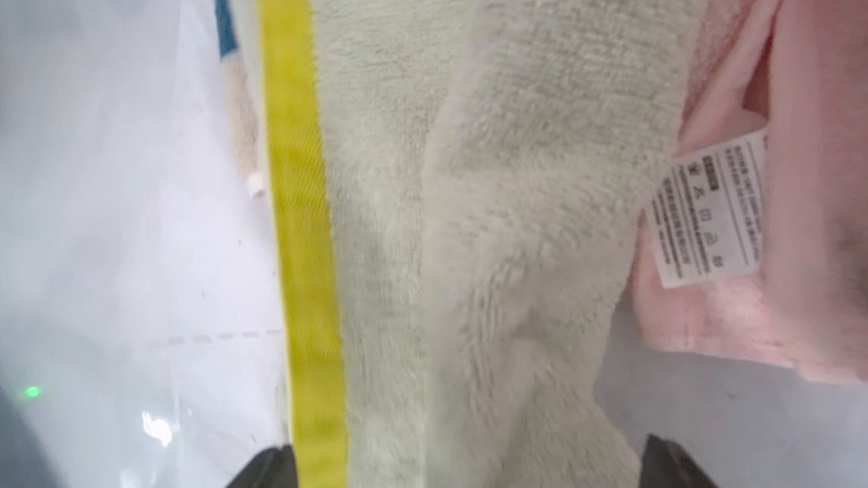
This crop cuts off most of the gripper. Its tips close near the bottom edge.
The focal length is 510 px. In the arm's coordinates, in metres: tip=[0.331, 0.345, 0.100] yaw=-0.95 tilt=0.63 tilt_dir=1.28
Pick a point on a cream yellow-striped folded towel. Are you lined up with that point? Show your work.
Cream yellow-striped folded towel: pixel (506, 125)
Spot straight below the gripper: (573, 351)
Error right in the image ≈ -0.002 m
Error up in the image ≈ 0.064 m
Image right, in the arm's axes = (cos(yaw), sin(yaw)) = (cos(-0.95), sin(-0.95)) = (0.582, -0.813)
Image up, in the arm's axes = (-sin(yaw), cos(yaw)) = (0.813, 0.582)
Move = error right · image right + error up · image up = -0.002 · (0.582, -0.813) + 0.064 · (0.813, 0.582) = (0.051, 0.039) m
Target = tip + move = (0.331, 0.345) + (0.051, 0.039) = (0.382, 0.384) m
Distance to move = √(0.051² + 0.039²) = 0.064 m
Lined up (within 0.02 m)? 0.064 ≥ 0.02, so no
